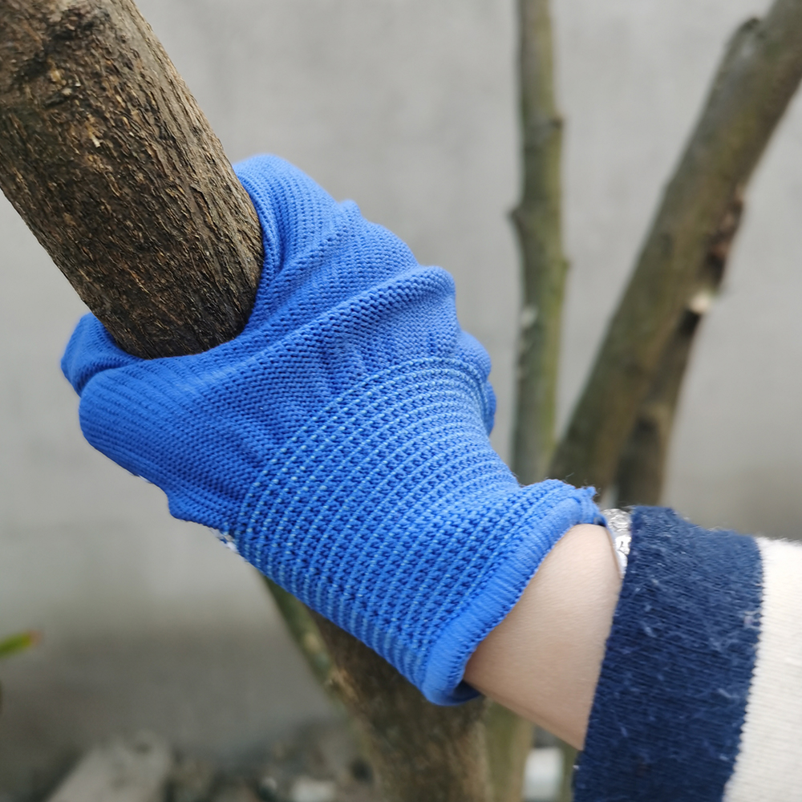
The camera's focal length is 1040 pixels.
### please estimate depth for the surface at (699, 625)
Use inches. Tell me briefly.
It's 11.8 inches away.

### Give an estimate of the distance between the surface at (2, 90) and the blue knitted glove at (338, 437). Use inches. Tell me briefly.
approx 5.4 inches

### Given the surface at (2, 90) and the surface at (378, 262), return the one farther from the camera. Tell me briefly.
My answer is the surface at (378, 262).

